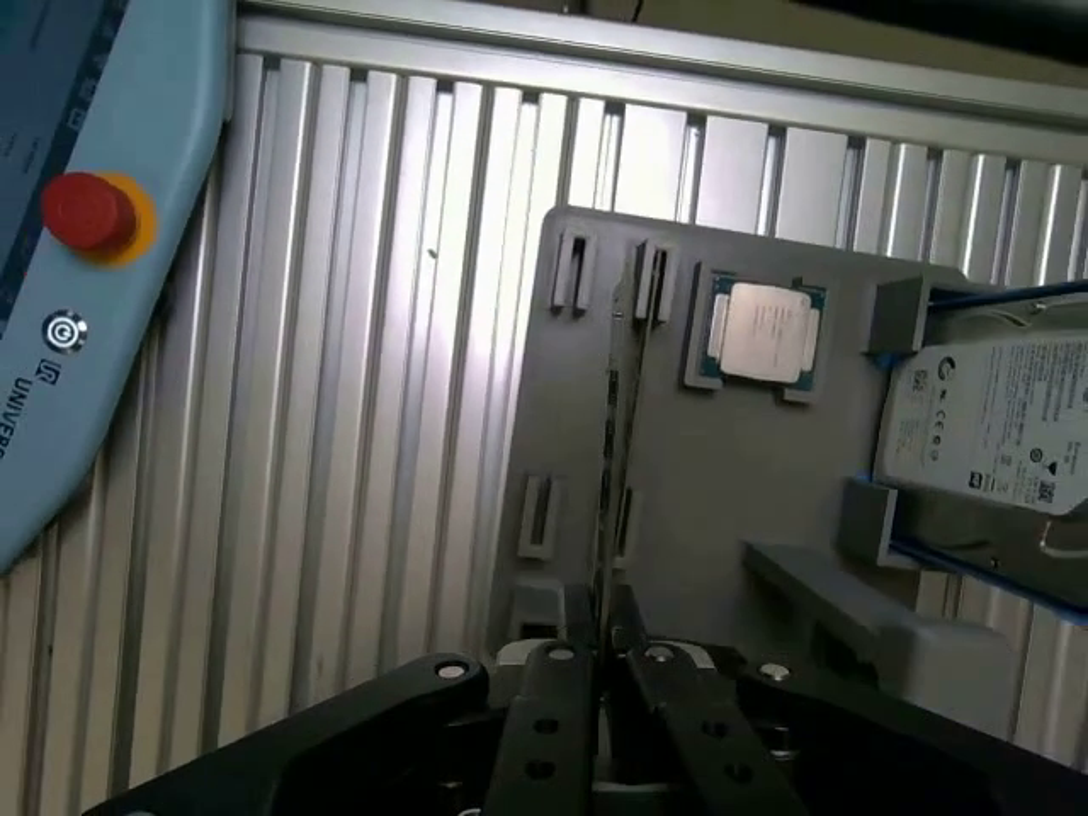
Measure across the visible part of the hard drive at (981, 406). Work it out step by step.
True size ≈ 6.1 cm
Endpoints: (981, 340), (981, 498)
Apparent size = 498 − 340 = 158 px
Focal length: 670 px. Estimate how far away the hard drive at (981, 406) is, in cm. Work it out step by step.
Distance from the camera = focal length × true size ÷ apparent size = 670 × 6.1 ÷ 158 = 25.9 cm
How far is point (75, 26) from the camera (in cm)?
26.4
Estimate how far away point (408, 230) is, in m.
0.315
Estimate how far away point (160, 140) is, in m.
0.267
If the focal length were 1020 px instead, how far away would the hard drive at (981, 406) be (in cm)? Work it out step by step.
Distance from the camera = focal length × true size ÷ apparent size = 1020 × 6.1 ÷ 158 = 39.4 cm
